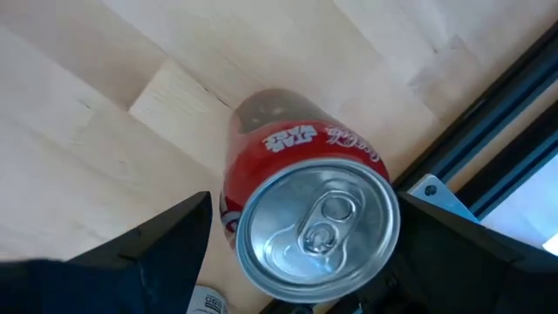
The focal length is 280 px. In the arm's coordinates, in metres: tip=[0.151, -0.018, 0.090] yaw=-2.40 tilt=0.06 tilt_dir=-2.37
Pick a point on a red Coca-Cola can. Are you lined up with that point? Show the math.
Red Coca-Cola can: at (314, 217)
Going straight down, the gripper lands at: (305, 203)
Gap right in the image ≈ -0.001 m
Gap up in the image ≈ 0.011 m (measured in the arm's xy plane; from this camera angle, the point appears below the landing spot)
Image right, in the arm's axes = (cos(yaw), sin(yaw)) = (cos(-2.40), sin(-2.40)) = (-0.737, -0.675)
Image up, in the arm's axes = (-sin(yaw), cos(yaw)) = (0.675, -0.737)
Move = gap right × image right + gap up × image up = -0.001 × (-0.737, -0.675) + 0.011 × (0.675, -0.737) = (0.008, -0.007) m
Goal = tip + move = (0.151, -0.018) + (0.008, -0.007) = (0.159, -0.025) m
Distance to move = √(0.008² + (-0.007)²) = 0.011 m
Lined up (within 0.02 m)? 0.011 < 0.02, so yes
